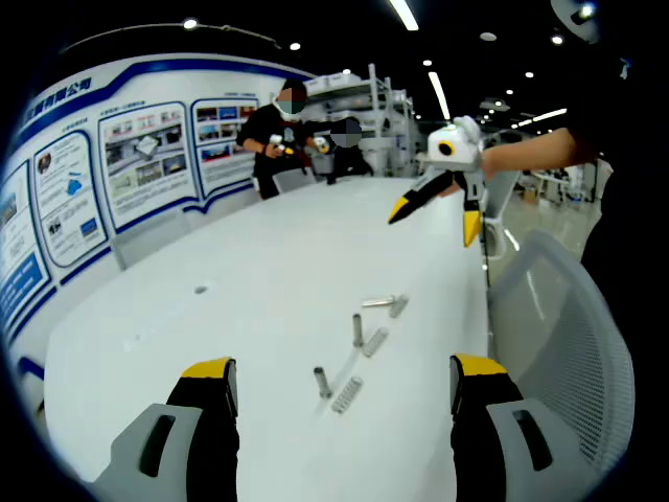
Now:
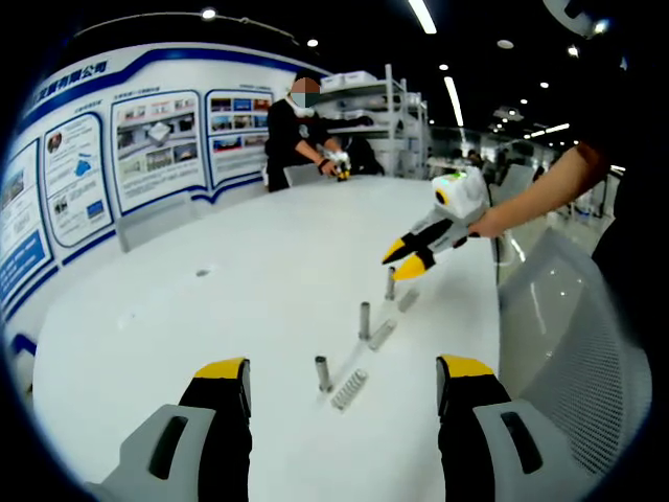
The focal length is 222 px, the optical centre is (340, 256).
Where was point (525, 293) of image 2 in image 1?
[511, 295]
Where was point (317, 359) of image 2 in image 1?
[315, 370]
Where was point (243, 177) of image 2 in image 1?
[233, 185]
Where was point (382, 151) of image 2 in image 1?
[369, 150]
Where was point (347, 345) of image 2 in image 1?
[342, 354]
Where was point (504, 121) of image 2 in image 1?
[491, 112]
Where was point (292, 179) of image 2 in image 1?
[281, 186]
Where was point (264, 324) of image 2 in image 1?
[264, 338]
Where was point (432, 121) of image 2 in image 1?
[418, 116]
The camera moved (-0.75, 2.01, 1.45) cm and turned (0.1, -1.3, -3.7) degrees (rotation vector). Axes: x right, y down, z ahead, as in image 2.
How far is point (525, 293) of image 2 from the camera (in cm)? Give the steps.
In image 1: (511, 295)
Lens distortion: too large to triangulate
Depth by eye ≈ 28.0 cm
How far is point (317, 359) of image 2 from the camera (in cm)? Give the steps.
In image 1: (315, 370)
Lens distortion: too large to triangulate
Depth by eye ≈ 19.7 cm
